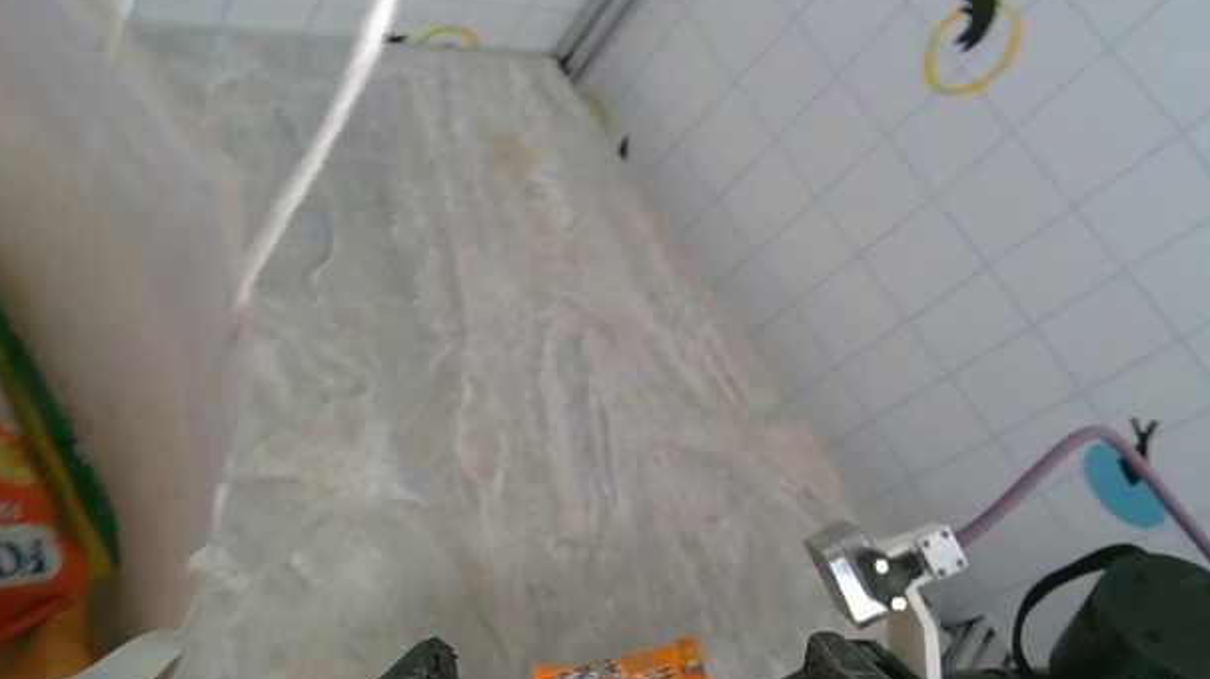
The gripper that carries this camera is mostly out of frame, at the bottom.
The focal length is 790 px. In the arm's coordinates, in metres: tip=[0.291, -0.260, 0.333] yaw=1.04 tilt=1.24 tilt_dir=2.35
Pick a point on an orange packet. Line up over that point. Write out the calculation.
Orange packet: pixel (32, 572)
Where the gripper would land: below the image
Offset right in the image ≈ -0.072 m
Offset up in the image ≈ 0.057 m
Image right, in the arm's axes = (cos(yaw), sin(yaw)) = (cos(1.04), sin(1.04)) = (0.506, 0.862)
Image up, in the arm's axes = (-sin(yaw), cos(yaw)) = (-0.862, 0.506)
Move = offset right × image right + offset up × image up = -0.072 × (0.506, 0.862) + 0.057 × (-0.862, 0.506) = (-0.086, -0.033) m
New position = tip + move = (0.291, -0.260) + (-0.086, -0.033) = (0.205, -0.293) m
Length of the move = √((-0.086)² + (-0.033)²) = 0.092 m
Already lined up (within 0.02 m)? 0.092 ≥ 0.02, so no
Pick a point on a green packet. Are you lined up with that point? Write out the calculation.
Green packet: pixel (82, 508)
Where the gripper would land: below the image
Offset right in the image ≈ -0.070 m
Offset up in the image ≈ 0.092 m
Image right, in the arm's axes = (cos(yaw), sin(yaw)) = (cos(1.04), sin(1.04)) = (0.506, 0.862)
Image up, in the arm's axes = (-sin(yaw), cos(yaw)) = (-0.862, 0.506)
Move = offset right × image right + offset up × image up = -0.070 × (0.506, 0.862) + 0.092 × (-0.862, 0.506) = (-0.115, -0.014) m
New position = tip + move = (0.291, -0.260) + (-0.115, -0.014) = (0.176, -0.274) m
Length of the move = √((-0.115)² + (-0.014)²) = 0.116 m
Lined up (within 0.02 m)? 0.116 ≥ 0.02, so no
